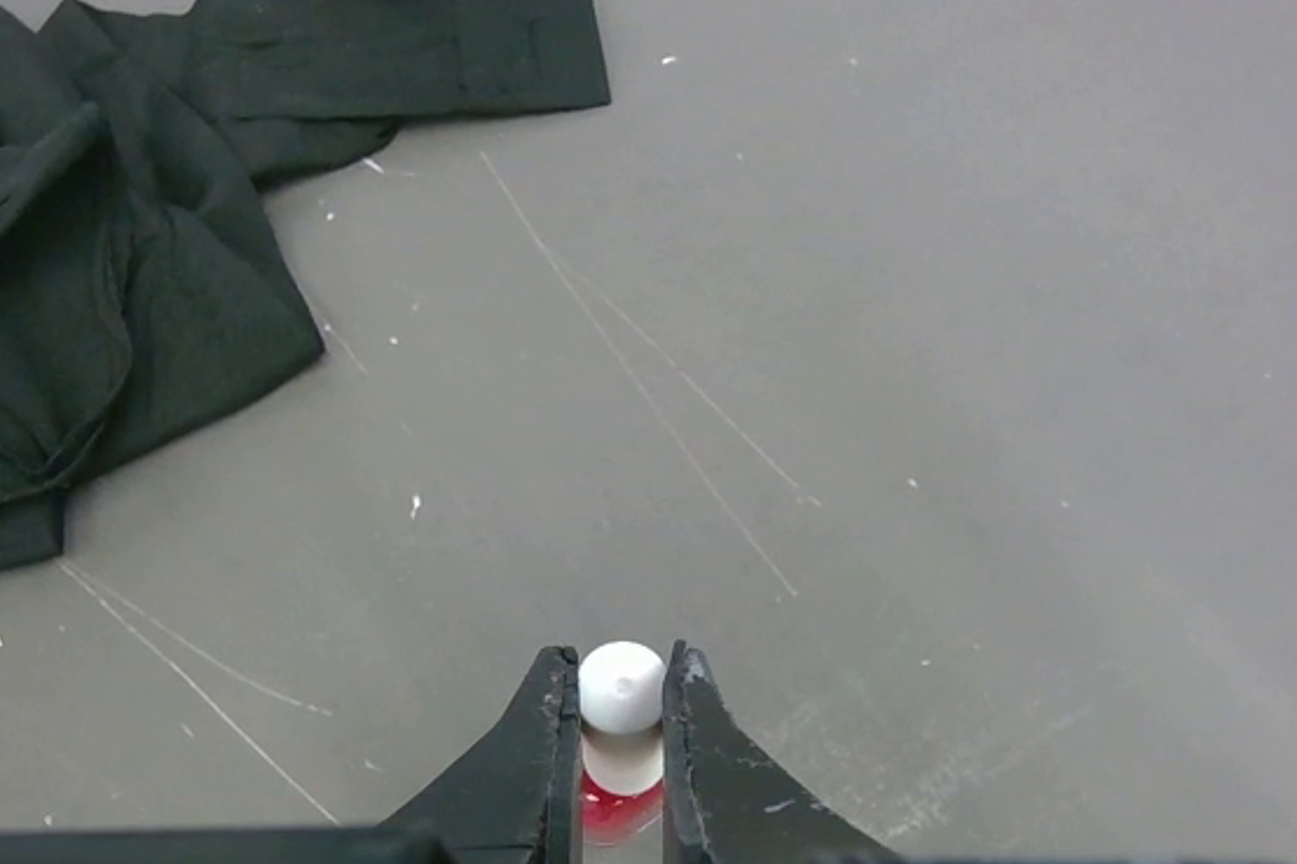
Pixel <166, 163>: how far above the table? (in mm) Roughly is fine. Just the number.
21

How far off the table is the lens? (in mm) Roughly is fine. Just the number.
231

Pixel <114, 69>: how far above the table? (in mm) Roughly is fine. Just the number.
16

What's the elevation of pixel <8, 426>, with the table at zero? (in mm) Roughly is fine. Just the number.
32

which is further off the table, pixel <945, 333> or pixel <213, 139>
pixel <213, 139>

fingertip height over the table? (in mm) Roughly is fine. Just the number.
86

